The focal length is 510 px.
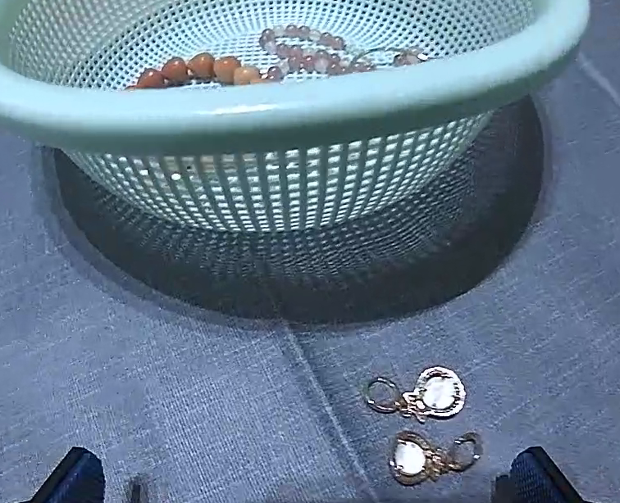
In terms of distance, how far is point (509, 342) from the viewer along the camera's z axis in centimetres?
14.3

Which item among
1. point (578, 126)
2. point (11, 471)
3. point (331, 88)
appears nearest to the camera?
point (331, 88)

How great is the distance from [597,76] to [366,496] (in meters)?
0.22

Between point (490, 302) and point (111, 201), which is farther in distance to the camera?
point (111, 201)

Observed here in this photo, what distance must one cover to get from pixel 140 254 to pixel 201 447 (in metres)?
0.07

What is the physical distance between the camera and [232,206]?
134 mm

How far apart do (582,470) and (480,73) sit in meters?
0.11

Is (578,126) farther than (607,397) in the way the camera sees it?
Yes

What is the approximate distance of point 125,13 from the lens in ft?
0.67

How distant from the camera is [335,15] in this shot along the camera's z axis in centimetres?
23.4

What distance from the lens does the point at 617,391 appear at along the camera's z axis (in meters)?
0.13

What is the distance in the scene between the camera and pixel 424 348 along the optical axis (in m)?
0.14

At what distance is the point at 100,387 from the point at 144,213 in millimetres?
62

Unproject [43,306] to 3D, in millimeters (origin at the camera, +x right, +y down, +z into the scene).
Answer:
(-88, 16, 150)

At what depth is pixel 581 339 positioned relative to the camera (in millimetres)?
143

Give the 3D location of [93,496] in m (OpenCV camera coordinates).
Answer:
(-0.050, 0.055, 0.098)

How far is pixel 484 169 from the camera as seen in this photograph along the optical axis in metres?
0.18

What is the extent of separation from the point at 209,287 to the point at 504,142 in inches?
4.97

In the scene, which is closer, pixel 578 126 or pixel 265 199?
pixel 265 199

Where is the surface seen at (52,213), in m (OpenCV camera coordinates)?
(-0.095, -0.016, 0.170)

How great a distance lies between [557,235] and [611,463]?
0.08m

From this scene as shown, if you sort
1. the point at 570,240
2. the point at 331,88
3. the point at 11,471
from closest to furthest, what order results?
the point at 331,88, the point at 11,471, the point at 570,240

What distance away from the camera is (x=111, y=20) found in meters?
0.20
